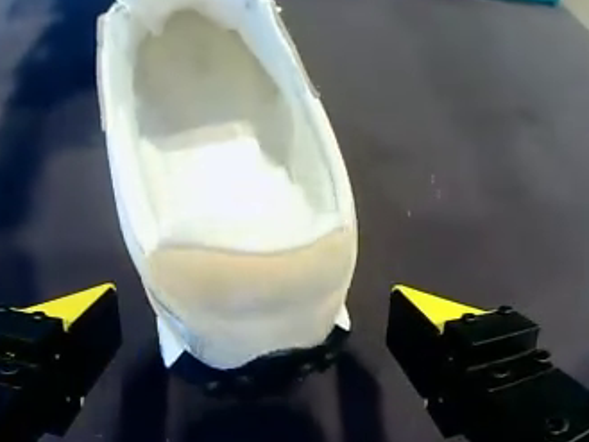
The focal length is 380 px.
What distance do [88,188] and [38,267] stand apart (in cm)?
6.0

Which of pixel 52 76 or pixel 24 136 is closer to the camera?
pixel 24 136

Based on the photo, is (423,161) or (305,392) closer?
(305,392)

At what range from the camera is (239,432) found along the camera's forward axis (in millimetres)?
162

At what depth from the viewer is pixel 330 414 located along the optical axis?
0.561 ft

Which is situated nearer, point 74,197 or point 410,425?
point 410,425

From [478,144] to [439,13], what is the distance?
0.18 m

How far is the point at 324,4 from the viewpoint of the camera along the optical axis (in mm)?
320

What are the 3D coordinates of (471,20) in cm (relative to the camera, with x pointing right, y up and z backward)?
(20.5, 21.1, -34.2)

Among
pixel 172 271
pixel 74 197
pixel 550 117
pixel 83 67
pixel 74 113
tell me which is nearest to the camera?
pixel 172 271

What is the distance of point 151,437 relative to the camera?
15.5 centimetres

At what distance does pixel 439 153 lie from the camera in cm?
25.0

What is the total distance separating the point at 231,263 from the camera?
9.3 centimetres

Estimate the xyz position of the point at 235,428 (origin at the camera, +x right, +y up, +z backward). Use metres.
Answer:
(-0.025, -0.103, -0.163)

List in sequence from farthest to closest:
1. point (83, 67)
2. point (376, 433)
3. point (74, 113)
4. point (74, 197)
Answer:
point (83, 67), point (74, 113), point (74, 197), point (376, 433)

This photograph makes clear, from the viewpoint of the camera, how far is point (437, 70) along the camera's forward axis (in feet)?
0.96

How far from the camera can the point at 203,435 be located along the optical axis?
0.16 metres

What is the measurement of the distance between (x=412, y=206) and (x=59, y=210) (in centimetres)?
21.8

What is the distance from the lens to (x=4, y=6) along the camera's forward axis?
0.29 metres

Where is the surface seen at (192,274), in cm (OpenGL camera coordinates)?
(-2.6, -1.4, -9.4)

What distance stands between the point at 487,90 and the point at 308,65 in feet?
0.54

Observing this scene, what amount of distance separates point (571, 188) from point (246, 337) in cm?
28.8

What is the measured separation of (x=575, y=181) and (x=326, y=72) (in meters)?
0.23
